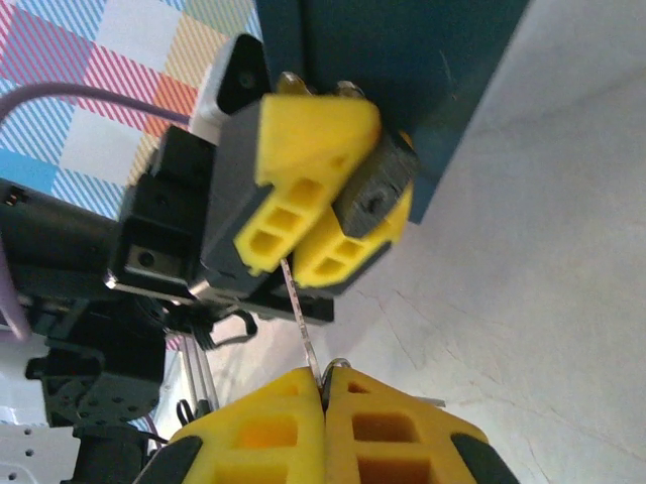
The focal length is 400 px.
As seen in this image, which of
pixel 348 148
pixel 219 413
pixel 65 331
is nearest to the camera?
pixel 219 413

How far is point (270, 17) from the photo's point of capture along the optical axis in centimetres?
12.0

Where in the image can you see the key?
(298, 315)

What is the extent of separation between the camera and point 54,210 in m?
0.185

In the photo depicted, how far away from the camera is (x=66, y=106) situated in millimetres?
535

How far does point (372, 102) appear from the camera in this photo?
0.134m

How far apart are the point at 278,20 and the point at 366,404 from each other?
11.0 cm

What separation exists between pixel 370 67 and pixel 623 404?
14.8cm

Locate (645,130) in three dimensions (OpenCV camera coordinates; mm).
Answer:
(132, -46, 159)

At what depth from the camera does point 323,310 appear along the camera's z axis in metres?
0.180

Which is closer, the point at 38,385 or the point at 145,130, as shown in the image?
the point at 38,385

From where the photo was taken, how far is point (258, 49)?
19.2 cm

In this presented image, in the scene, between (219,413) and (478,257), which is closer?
(219,413)

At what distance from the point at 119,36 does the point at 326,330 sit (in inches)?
19.55

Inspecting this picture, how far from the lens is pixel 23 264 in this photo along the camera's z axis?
0.174 m

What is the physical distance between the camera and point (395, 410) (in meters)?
0.071

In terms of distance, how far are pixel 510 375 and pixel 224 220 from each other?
14.7 centimetres

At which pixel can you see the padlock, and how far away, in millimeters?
(374,194), 115 millimeters

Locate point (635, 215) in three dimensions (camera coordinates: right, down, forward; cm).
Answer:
(12.4, -1.1, 15.4)
